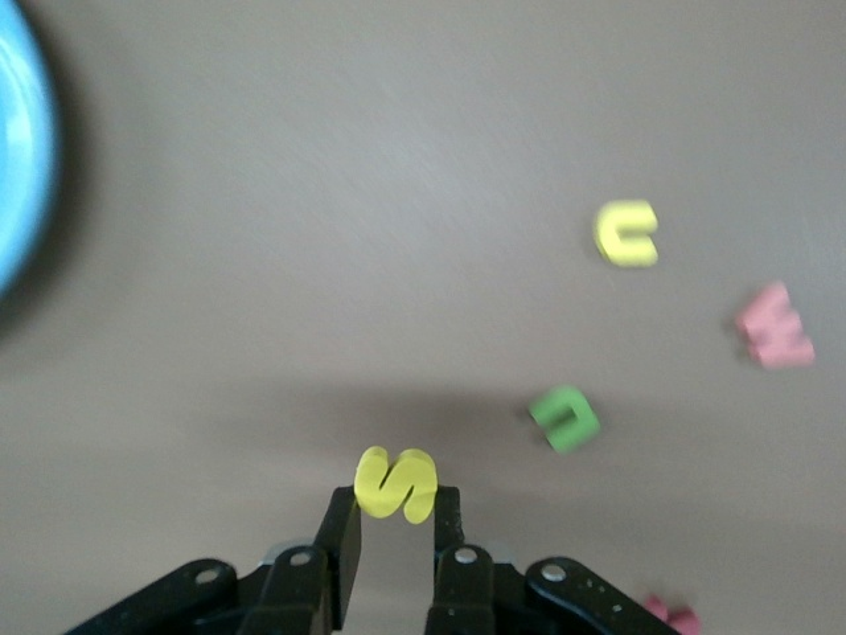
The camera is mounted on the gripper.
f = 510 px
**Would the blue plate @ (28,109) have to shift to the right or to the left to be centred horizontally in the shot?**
right

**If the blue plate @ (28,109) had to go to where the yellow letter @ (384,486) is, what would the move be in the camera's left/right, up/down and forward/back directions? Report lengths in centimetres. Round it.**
14 cm right; 13 cm down; 5 cm back

